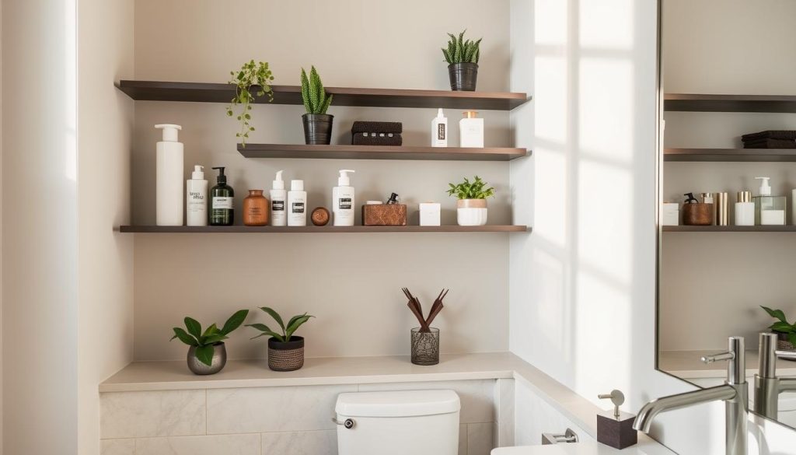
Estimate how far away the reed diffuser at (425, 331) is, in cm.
211.9
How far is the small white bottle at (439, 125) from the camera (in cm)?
214.6
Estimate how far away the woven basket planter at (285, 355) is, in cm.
201.0
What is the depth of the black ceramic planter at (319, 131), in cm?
205.1
